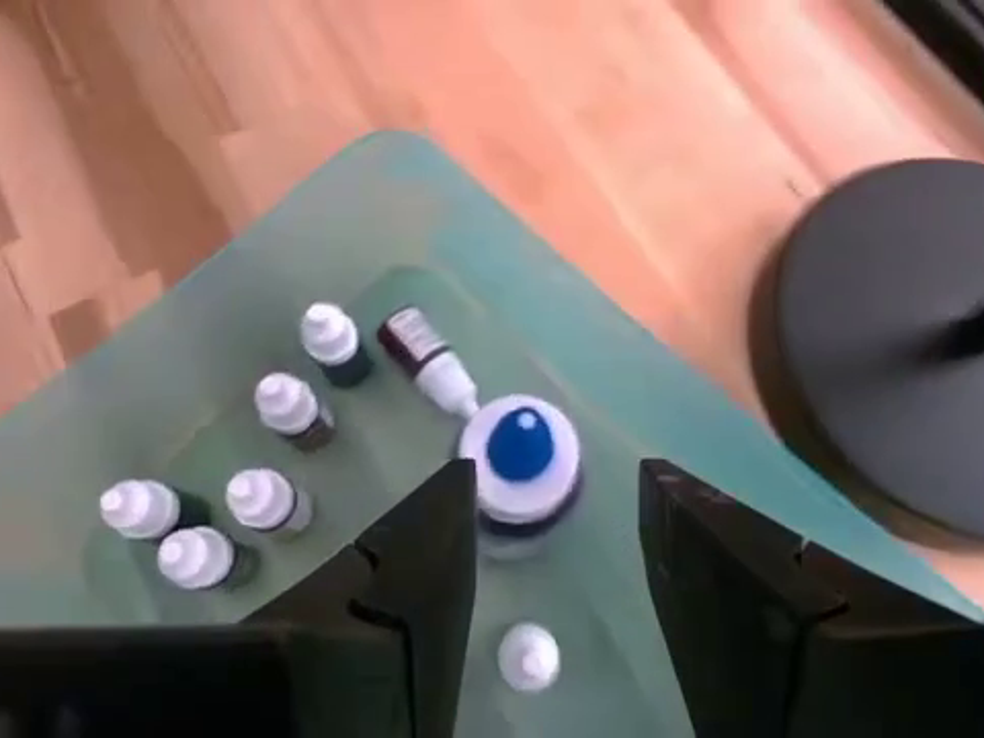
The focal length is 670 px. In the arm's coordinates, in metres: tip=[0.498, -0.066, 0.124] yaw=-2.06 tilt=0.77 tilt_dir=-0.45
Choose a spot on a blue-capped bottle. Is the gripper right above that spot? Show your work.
Blue-capped bottle: pixel (517, 456)
Spot straight below the gripper: (546, 578)
Offset right in the picture ≈ -0.008 m
Offset up in the picture ≈ 0.014 m
Picture right, in the arm's axes = (cos(yaw), sin(yaw)) = (cos(-2.06), sin(-2.06)) = (-0.470, -0.883)
Picture up, in the arm's axes = (-sin(yaw), cos(yaw)) = (0.883, -0.470)
Move = offset right × picture right + offset up × picture up = -0.008 × (-0.470, -0.883) + 0.014 × (0.883, -0.470) = (0.016, 0.000) m
Target = tip + move = (0.498, -0.066) + (0.016, 0.000) = (0.514, -0.066) m
Distance to move = √(0.016² + 0.000²) = 0.016 m
Lined up (within 0.02 m)? 0.016 < 0.02, so yes
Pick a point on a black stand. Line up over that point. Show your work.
Black stand: pixel (962, 351)
Spot straight below the gripper: (546, 578)
Offset right in the picture ≈ 0.148 m
Offset up in the picture ≈ 0.073 m
Picture right, in the arm's axes = (cos(yaw), sin(yaw)) = (cos(-2.06), sin(-2.06)) = (-0.470, -0.883)
Picture up, in the arm's axes = (-sin(yaw), cos(yaw)) = (0.883, -0.470)
Move = offset right × picture right + offset up × picture up = 0.148 × (-0.470, -0.883) + 0.073 × (0.883, -0.470) = (-0.005, -0.165) m
Target = tip + move = (0.498, -0.066) + (-0.005, -0.165) = (0.493, -0.231) m
Distance to move = √((-0.005)² + (-0.165)²) = 0.165 m
Already lined up (within 0.02 m)? 0.165 ≥ 0.02, so no
